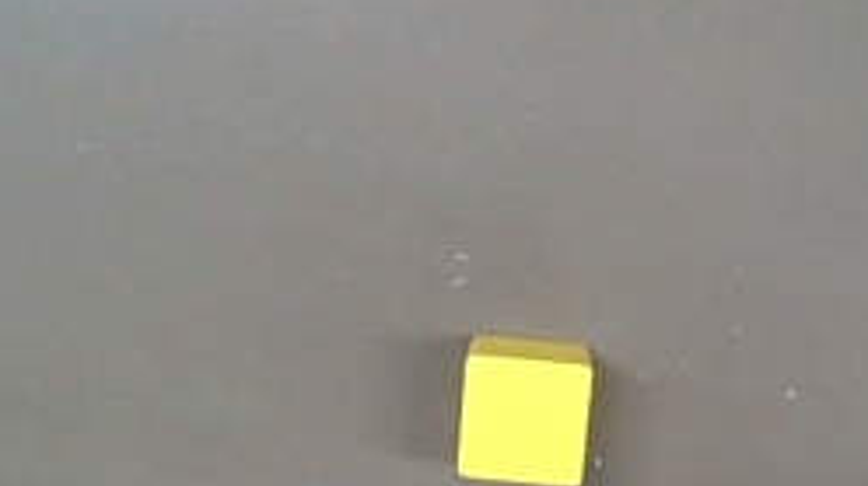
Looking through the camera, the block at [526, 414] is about 53.4 cm away.
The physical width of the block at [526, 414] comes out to 5.2 cm.
